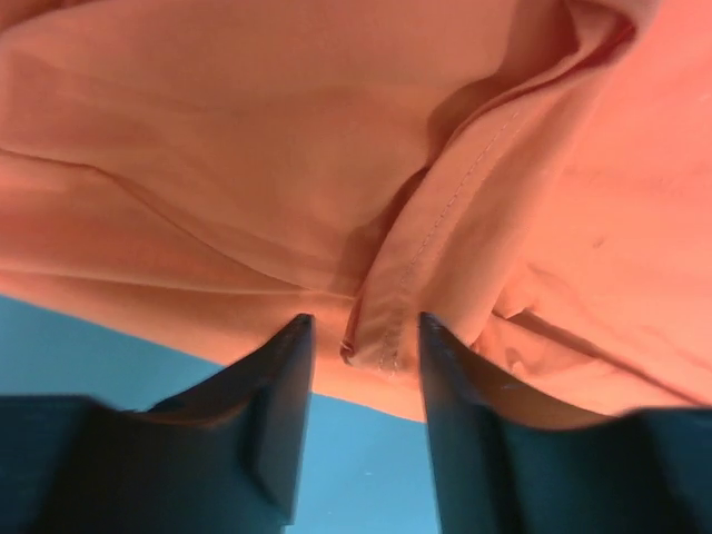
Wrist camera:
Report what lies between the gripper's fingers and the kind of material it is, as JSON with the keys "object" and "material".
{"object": "stitched edge of a garment or cloth", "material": "fabric"}
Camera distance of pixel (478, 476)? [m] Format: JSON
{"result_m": 0.064}
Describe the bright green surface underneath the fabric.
The surface underneath the fabric is blue, not bright green.
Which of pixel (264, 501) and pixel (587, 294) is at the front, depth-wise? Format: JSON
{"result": "pixel (264, 501)"}
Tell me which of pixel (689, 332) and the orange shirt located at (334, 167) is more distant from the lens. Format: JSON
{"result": "pixel (689, 332)"}
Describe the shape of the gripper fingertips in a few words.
Tapered, narrowing to blunt tips
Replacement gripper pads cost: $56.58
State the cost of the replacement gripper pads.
$56.58
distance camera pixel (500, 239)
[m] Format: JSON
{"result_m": 0.134}
